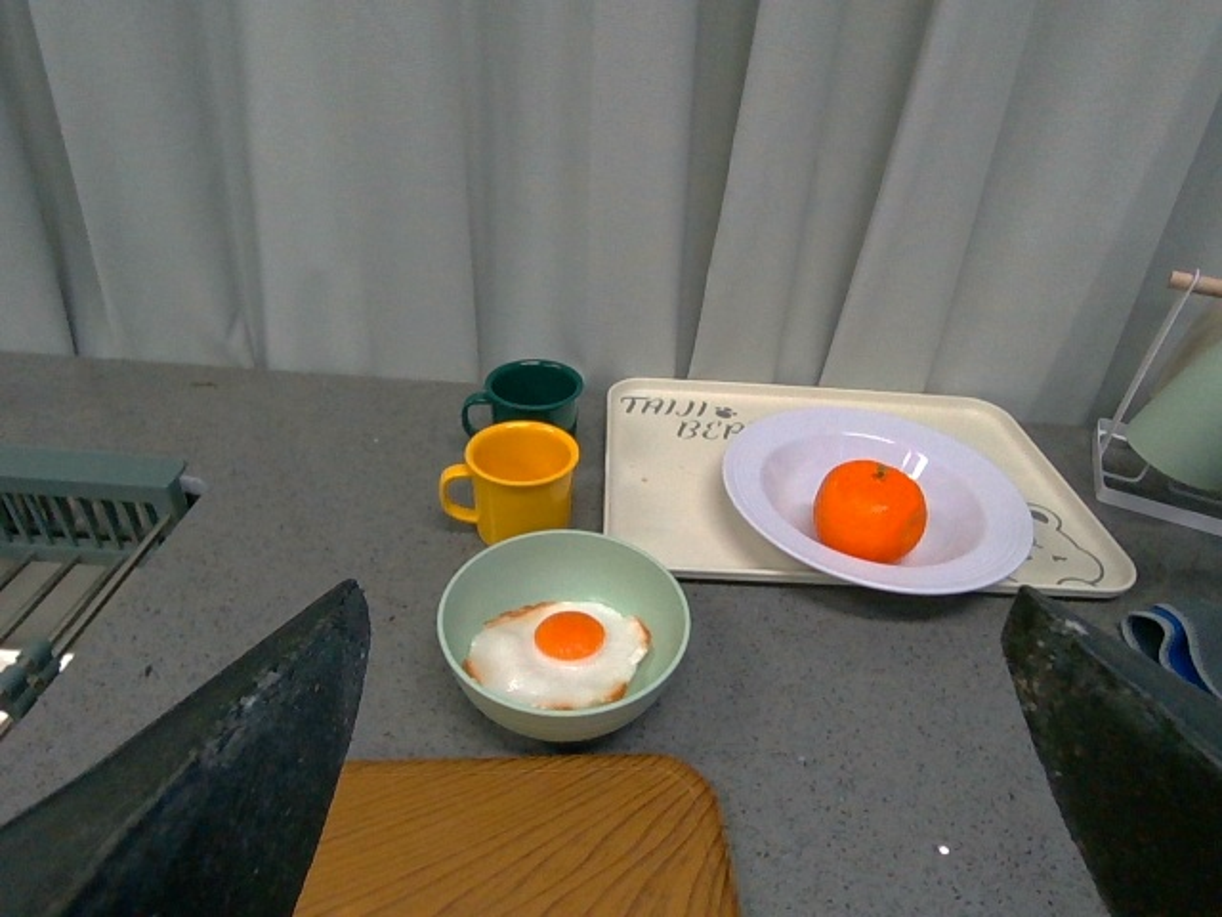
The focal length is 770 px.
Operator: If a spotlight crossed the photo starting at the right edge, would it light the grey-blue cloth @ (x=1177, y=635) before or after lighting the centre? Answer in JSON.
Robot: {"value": "before"}
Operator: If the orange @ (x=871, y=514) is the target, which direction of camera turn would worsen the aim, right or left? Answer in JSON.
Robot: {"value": "left"}
